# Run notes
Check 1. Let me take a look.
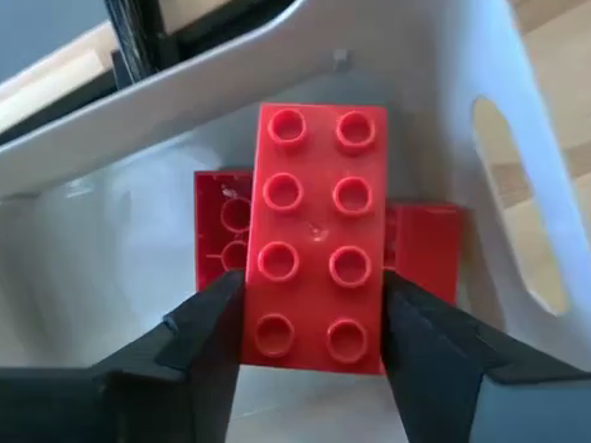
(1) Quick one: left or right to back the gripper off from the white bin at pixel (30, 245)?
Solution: Right
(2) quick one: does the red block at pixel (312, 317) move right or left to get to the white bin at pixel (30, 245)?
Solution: Left
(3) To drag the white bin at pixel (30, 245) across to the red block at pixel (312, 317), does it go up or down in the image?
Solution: Down
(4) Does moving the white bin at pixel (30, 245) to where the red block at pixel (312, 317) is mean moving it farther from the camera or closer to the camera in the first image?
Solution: Closer
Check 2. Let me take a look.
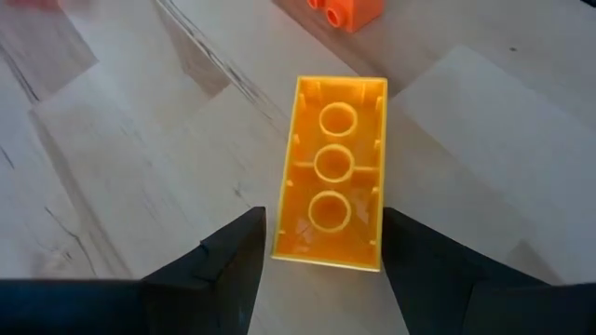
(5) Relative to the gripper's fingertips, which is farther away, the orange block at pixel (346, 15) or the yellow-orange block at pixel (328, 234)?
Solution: The orange block
